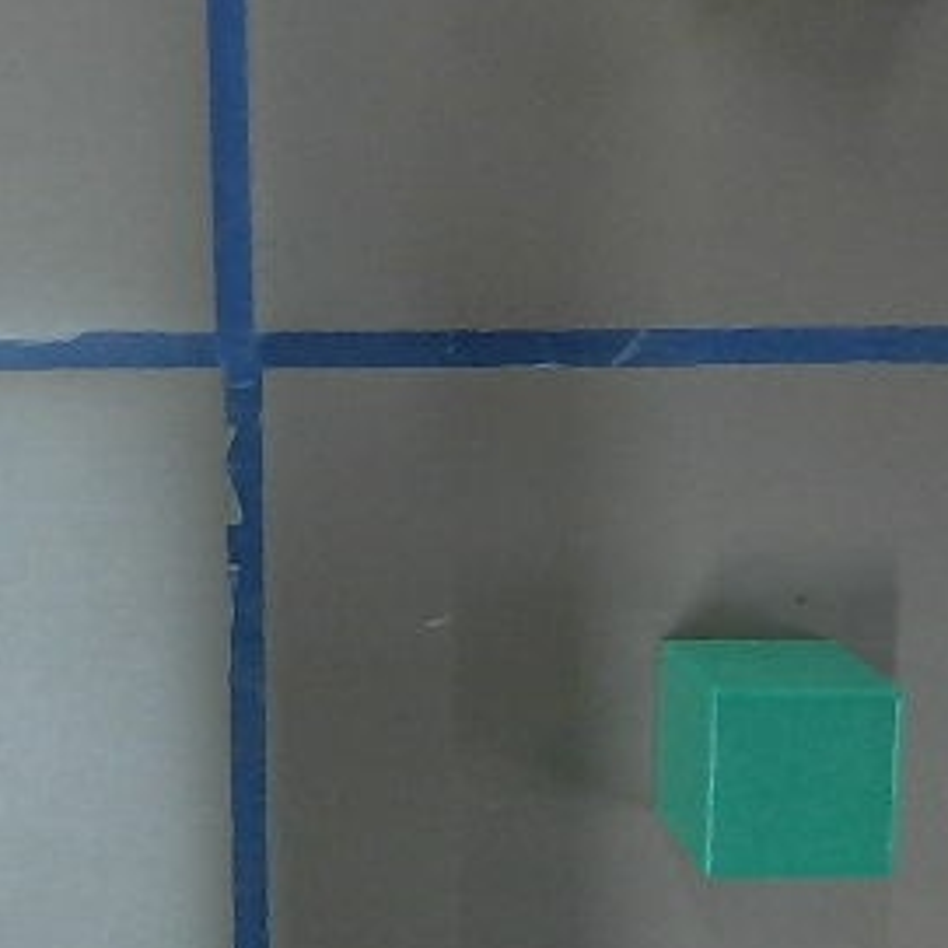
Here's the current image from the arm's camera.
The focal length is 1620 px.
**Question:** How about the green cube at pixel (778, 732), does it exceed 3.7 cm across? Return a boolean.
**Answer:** True

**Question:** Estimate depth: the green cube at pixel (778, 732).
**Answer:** About 16 in

